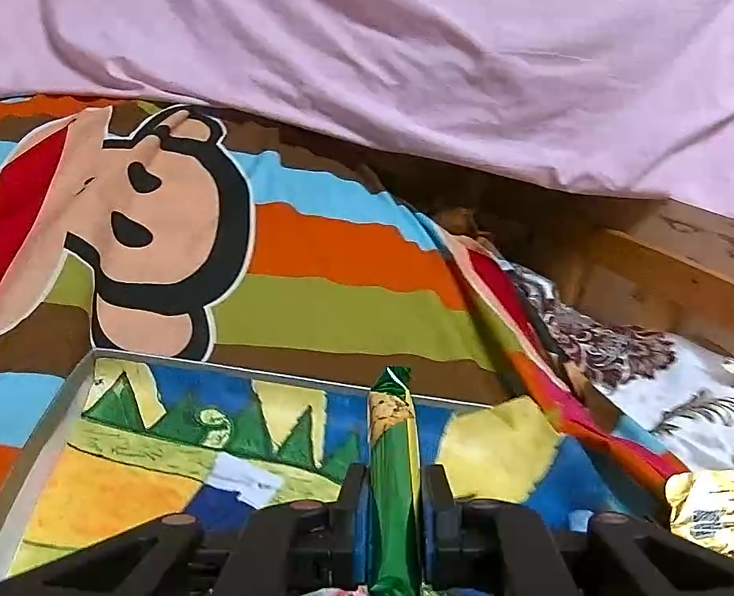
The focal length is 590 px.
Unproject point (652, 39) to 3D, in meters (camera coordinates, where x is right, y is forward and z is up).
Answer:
(0.380, 0.671, 0.358)

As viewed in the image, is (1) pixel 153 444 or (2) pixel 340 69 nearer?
(1) pixel 153 444

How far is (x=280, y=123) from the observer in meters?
0.674

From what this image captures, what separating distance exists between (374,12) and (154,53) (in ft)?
0.884

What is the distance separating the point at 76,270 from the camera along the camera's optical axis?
0.406m

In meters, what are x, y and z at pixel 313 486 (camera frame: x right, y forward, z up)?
(-0.035, 0.357, -0.119)

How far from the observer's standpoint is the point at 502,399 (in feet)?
1.630

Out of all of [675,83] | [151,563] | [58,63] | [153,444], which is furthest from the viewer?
[675,83]

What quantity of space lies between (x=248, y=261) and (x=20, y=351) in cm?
23.1

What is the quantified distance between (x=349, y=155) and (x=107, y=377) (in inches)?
17.22

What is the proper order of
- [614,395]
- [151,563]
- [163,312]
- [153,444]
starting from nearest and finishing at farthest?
[151,563]
[153,444]
[163,312]
[614,395]

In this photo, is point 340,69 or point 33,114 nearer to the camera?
point 33,114

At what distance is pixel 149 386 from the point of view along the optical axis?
389 mm

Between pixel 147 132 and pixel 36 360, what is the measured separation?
12.38 inches

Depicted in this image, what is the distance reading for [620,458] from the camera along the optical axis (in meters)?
0.389

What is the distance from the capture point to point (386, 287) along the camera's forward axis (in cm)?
55.0

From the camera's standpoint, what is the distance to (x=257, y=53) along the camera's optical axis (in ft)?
2.167

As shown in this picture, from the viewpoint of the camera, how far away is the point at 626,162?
69.5cm

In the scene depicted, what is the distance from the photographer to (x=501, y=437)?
16.72 inches

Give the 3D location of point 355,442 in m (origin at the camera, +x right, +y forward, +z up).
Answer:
(-0.009, 0.405, -0.102)

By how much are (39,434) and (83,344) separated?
0.343 ft

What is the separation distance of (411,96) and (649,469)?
50.2 centimetres

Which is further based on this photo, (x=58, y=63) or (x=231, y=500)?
(x=58, y=63)
